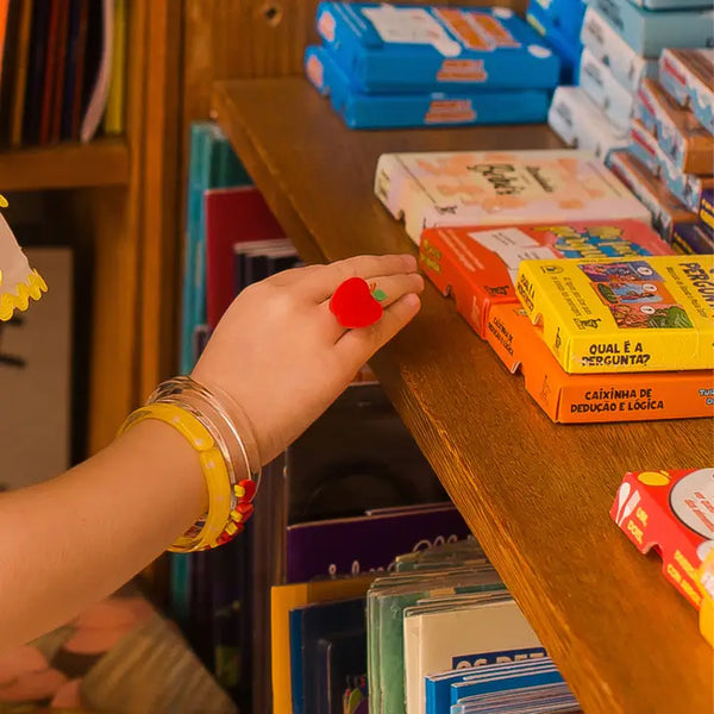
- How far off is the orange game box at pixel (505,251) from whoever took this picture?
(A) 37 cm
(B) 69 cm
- B
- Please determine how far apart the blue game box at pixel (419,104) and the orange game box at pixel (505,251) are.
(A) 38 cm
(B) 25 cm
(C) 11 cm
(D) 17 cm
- D
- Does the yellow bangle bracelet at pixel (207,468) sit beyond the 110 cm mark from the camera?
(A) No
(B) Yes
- A
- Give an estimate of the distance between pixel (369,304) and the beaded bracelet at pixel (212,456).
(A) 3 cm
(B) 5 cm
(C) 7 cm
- C
